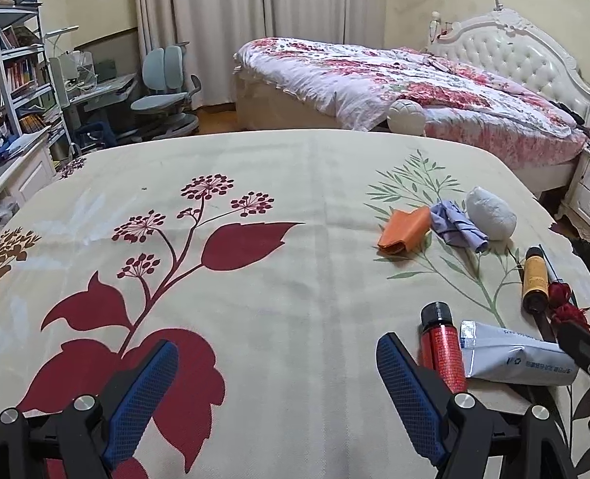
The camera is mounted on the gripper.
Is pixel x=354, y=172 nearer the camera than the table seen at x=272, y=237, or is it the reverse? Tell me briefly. Should be the table seen at x=272, y=237.
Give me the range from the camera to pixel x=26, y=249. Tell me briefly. Somewhere near 0.232 m.
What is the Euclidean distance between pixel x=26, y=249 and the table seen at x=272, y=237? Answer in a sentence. They're about 0.281 m apart.
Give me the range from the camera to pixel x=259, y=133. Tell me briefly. 0.431 m, roughly.
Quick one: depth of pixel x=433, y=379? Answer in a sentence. It's roughly 0.080 m from the lens.
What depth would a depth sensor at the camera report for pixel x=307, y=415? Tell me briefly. Looks like 0.133 m.
